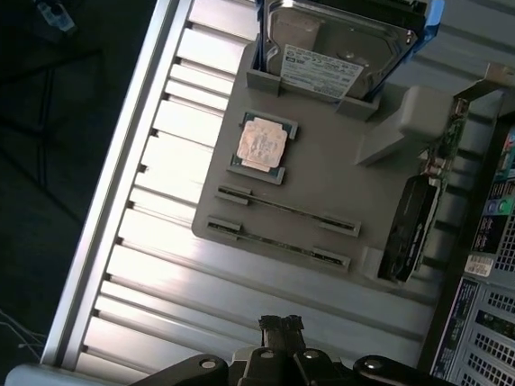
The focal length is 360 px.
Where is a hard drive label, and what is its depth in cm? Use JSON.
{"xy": [320, 75], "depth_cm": 30.0}
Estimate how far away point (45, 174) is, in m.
1.169
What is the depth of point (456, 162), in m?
0.369
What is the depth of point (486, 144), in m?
0.367
